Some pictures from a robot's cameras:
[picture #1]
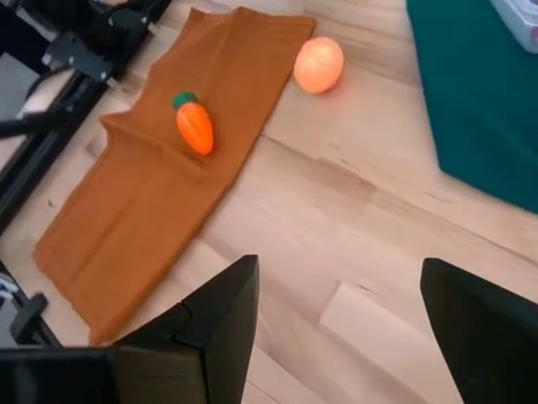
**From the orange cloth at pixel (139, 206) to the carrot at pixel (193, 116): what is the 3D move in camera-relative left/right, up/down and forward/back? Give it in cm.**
7.4 cm right; 10.5 cm up; 2.4 cm back.

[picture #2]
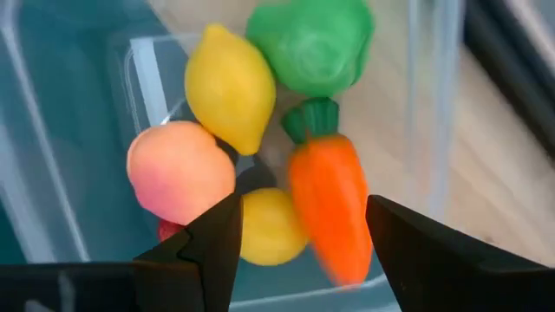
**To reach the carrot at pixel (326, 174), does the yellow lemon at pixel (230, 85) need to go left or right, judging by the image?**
Right.

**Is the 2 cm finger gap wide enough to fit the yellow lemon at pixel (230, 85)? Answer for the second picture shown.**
Nope.

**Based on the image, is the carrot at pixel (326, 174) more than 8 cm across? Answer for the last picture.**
Nope.

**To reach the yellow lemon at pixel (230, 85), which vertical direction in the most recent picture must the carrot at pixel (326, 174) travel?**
Up.

